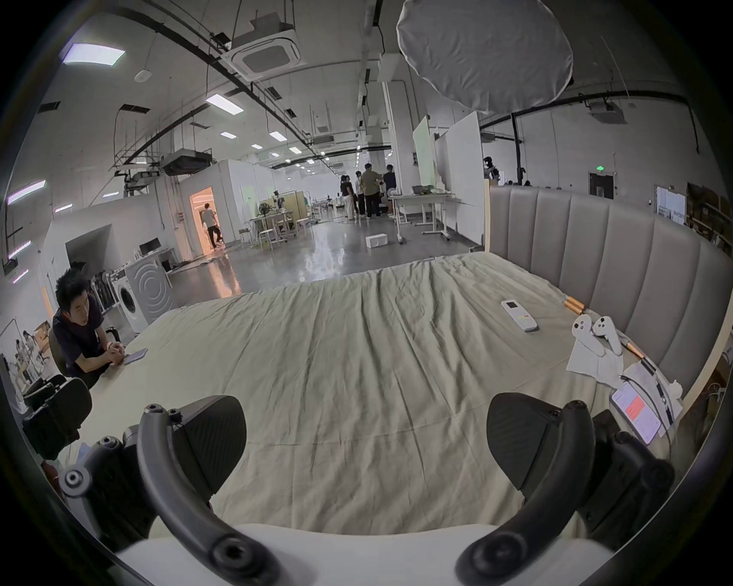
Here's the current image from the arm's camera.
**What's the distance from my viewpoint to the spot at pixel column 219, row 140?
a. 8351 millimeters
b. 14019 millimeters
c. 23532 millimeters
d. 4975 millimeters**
d

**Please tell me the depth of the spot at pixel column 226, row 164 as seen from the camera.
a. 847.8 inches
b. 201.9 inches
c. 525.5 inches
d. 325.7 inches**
b

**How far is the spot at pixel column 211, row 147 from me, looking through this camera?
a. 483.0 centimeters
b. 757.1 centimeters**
a

